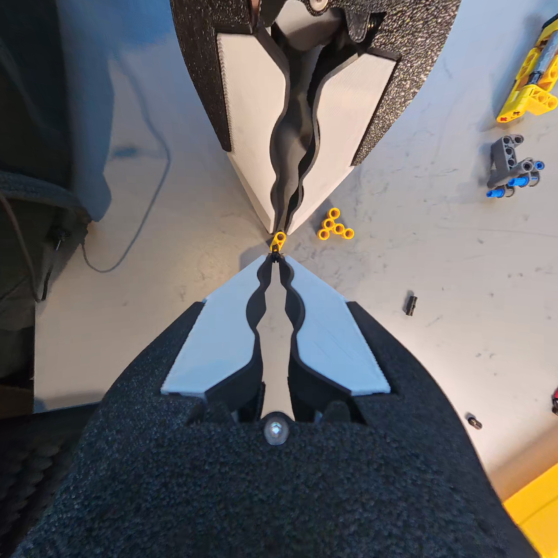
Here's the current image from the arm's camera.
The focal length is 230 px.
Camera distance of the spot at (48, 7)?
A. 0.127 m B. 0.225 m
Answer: A.
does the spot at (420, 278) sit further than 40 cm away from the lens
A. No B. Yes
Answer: A.
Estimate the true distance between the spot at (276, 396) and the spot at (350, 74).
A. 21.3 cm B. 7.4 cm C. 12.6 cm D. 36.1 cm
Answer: A.
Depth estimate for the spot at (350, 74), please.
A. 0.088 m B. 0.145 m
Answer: A.
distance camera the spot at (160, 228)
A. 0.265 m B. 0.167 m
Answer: B.
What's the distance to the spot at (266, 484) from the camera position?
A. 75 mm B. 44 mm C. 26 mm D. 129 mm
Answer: B.
